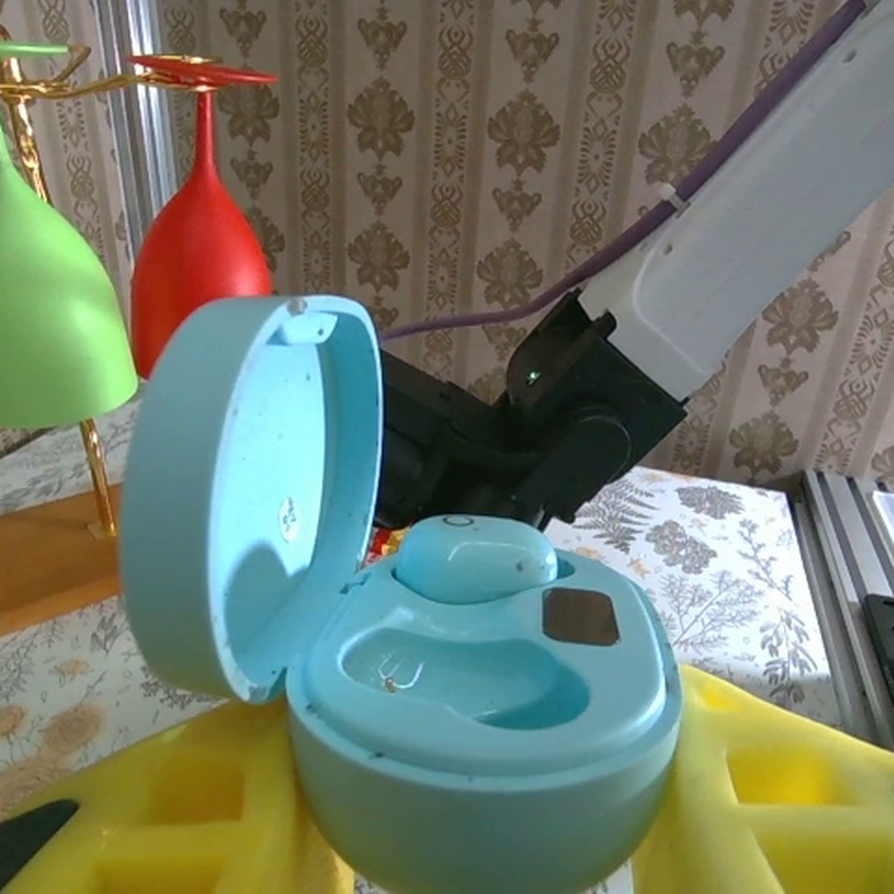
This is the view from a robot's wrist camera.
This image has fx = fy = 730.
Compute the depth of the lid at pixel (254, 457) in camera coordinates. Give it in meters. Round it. Around 0.08 meters.
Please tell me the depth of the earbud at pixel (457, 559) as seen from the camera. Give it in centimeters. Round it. Approximately 9 centimeters.
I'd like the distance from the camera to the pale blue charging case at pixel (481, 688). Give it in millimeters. Maybe 72 millimeters.
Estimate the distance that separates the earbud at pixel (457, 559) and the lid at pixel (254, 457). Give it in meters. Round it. Just about 0.03 meters.
